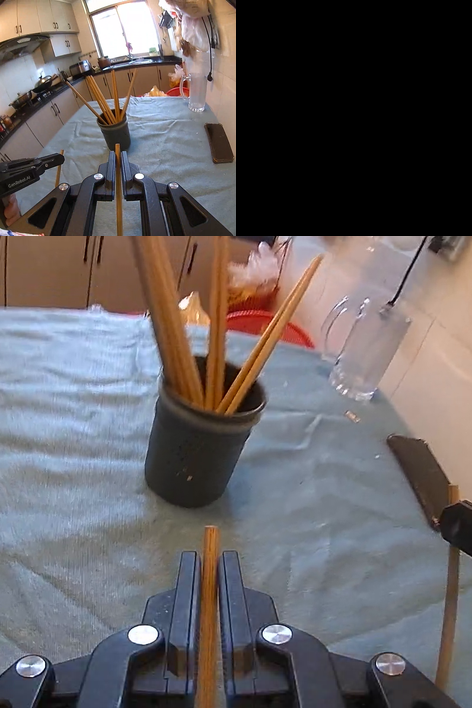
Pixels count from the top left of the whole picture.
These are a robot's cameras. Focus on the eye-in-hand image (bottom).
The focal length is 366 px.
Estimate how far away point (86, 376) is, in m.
0.400
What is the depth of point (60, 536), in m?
0.253
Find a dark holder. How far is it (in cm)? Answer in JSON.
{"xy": [205, 441], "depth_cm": 25.3}
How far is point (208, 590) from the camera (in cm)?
11.7
